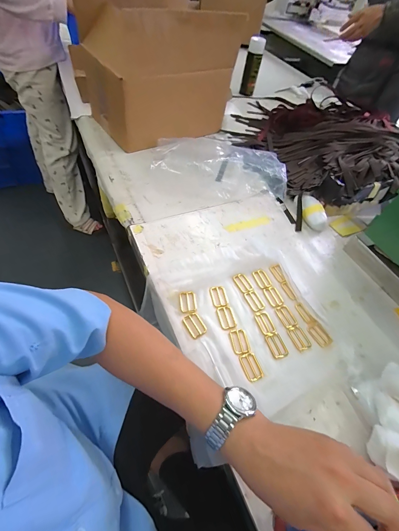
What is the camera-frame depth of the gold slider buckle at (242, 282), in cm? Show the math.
Edges: (237, 274), (248, 292)
Physical size across the view ≈ 4.4 cm
Size in the image = √((248 - 237)² + (292 - 274)²) = 21 px
Focal length ≈ 260 px
Distance from the camera = focal length × physical size / size in the image = 260 × 4.4 / 21 = 54.5 cm
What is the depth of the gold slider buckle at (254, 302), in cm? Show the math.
Edges: (248, 291), (260, 311)
Physical size across the view ≈ 4.7 cm
Size in the image = √((260 - 248)² + (311 - 291)²) = 23 px
Distance from the camera = focal length × physical size / size in the image = 260 × 4.7 / 23 = 53.1 cm
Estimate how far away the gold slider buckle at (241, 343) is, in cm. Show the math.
Edges: (236, 329), (243, 354)
Physical size across the view ≈ 4.6 cm
Size in the image = √((243 - 236)² + (354 - 329)²) = 26 px
Distance from the camera = focal length × physical size / size in the image = 260 × 4.6 / 26 = 46.0 cm
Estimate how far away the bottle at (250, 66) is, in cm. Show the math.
Edges: (259, 36), (244, 95)
Physical size across the view ≈ 26.5 cm
Size in the image = √((259 - 244)² + (95 - 36)²) = 61 px
Distance from the camera = focal length × physical size / size in the image = 260 × 26.5 / 61 = 113.0 cm
